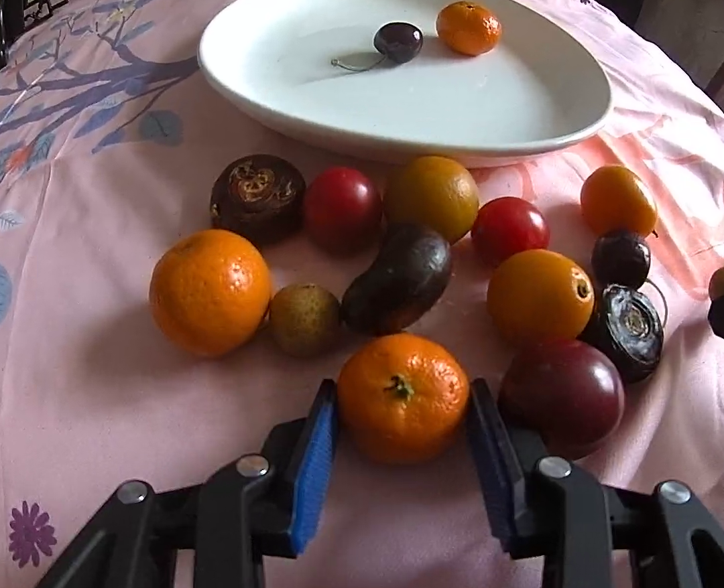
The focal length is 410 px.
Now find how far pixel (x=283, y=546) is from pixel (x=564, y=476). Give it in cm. Best guess: 5.5 cm.
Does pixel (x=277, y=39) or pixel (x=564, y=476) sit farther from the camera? Pixel (x=277, y=39) is further.
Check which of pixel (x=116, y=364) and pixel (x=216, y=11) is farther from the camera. Looks like pixel (x=216, y=11).
